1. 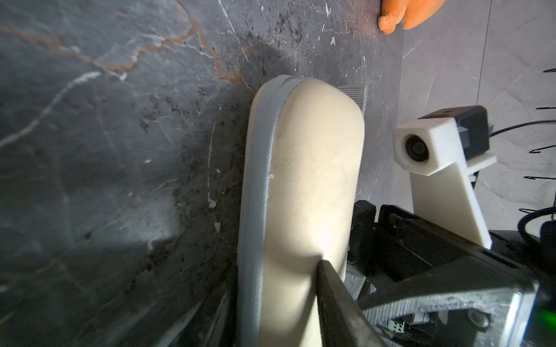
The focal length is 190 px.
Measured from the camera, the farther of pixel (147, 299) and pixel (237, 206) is pixel (237, 206).
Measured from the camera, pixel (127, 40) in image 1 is 6cm away.
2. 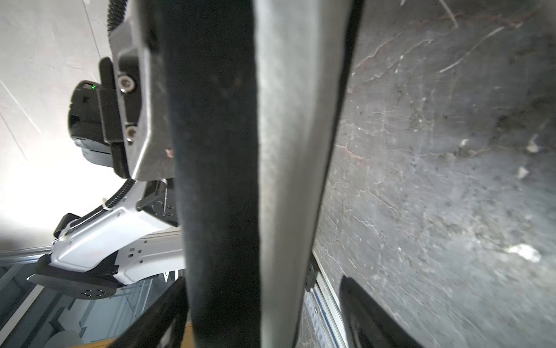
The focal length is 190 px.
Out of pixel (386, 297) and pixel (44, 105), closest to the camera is pixel (386, 297).
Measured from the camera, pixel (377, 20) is 18cm away.
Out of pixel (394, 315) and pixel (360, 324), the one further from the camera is pixel (394, 315).
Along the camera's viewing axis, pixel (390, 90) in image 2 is 17cm out.
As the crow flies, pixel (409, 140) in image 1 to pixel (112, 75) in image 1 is 16cm.
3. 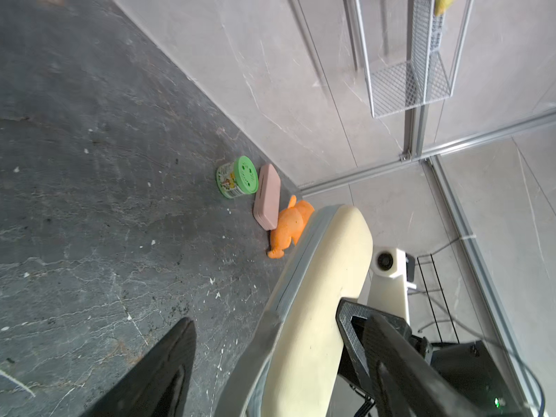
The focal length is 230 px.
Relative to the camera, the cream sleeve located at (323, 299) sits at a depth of 17cm.
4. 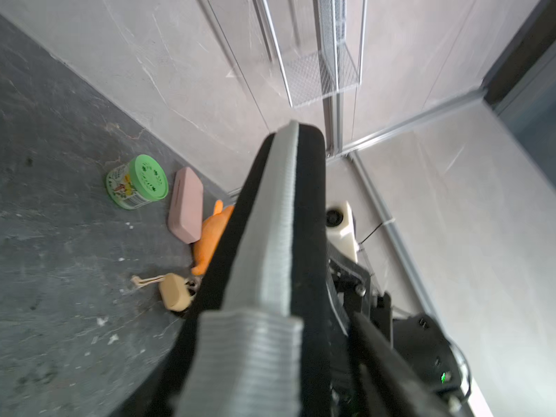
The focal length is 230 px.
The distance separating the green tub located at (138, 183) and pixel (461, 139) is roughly 95cm.
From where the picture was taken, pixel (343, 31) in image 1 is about 20cm away.
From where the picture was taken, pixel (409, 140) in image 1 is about 14cm away.
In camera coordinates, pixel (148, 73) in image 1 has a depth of 7cm.
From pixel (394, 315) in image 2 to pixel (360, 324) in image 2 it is 16cm.
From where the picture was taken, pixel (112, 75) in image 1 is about 6cm away.
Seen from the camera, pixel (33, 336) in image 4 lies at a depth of 21cm.
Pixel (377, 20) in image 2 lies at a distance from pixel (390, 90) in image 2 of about 7cm.
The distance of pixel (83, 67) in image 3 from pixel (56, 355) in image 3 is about 27cm.
